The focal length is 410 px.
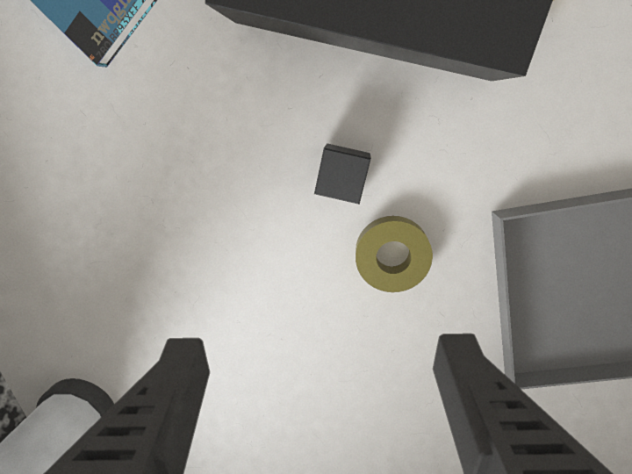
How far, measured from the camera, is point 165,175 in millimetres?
397

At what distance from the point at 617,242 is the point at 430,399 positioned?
0.24 metres

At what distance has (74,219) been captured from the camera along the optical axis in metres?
0.42

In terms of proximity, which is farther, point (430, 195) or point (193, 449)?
point (193, 449)

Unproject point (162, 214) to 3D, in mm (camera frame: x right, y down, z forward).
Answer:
(-152, -22, 410)

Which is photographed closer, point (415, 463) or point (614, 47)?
point (614, 47)

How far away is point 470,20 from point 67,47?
1.109 feet

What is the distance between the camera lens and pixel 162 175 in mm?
397

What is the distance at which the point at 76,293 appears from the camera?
44.8 centimetres

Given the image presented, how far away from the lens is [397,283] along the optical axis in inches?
15.29

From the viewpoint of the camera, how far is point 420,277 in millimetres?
384

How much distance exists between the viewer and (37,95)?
1.263 feet

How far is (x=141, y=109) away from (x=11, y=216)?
0.19 m

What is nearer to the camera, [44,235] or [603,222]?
[603,222]

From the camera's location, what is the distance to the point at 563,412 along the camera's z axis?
436 mm

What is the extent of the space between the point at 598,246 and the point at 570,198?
5.3 cm

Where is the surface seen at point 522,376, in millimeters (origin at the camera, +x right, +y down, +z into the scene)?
(208, 140, 418)
